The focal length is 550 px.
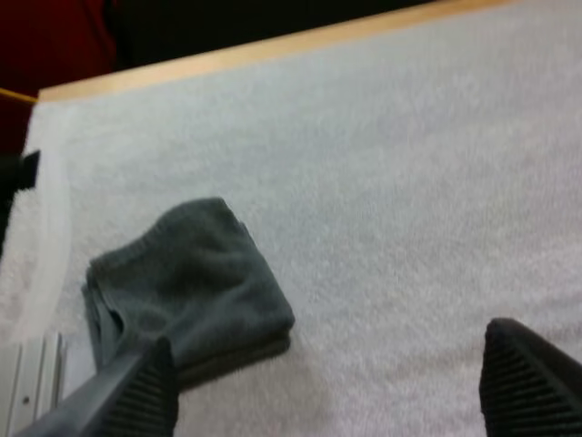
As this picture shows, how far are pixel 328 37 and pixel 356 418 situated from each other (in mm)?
569

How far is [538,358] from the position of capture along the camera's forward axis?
83 millimetres

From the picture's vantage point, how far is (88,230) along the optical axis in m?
0.576

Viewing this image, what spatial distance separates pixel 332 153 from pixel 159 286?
0.823ft

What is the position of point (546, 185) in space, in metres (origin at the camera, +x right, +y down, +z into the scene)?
(0.232, -0.041, 0.533)

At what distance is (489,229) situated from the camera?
503 mm

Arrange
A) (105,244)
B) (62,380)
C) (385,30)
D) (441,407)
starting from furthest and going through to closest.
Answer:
(385,30), (105,244), (62,380), (441,407)

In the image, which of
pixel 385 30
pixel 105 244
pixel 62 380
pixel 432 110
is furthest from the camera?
pixel 385 30

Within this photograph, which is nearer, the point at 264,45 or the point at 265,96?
the point at 265,96

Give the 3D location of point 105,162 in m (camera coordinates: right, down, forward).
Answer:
(-0.232, -0.078, 0.655)

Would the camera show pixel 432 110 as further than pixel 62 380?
Yes

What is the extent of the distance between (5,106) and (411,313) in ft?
2.992

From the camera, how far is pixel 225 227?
0.483 m

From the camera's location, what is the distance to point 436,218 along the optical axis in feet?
1.712

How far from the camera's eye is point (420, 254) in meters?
0.495

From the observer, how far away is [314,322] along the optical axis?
0.459 m

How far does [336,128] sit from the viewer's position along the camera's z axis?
0.641 m

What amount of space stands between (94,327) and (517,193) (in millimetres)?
401

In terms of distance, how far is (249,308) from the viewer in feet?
1.395

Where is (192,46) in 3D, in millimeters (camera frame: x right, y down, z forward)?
(-220, -359, 1102)

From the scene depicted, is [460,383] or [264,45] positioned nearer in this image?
[460,383]

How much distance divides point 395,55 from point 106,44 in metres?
0.647

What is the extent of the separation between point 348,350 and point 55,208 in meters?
0.370
